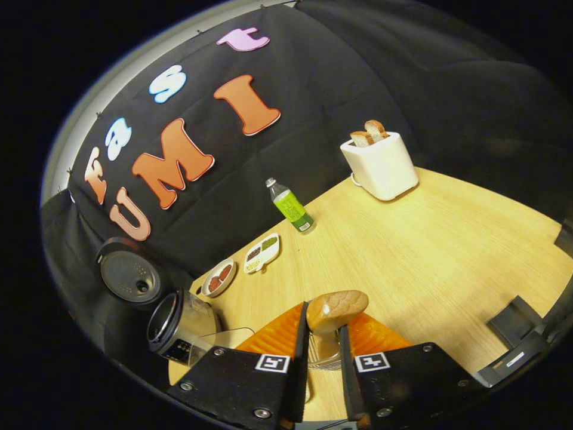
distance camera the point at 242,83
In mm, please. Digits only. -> 559
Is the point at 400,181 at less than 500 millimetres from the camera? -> yes
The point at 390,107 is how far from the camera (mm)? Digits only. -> 586
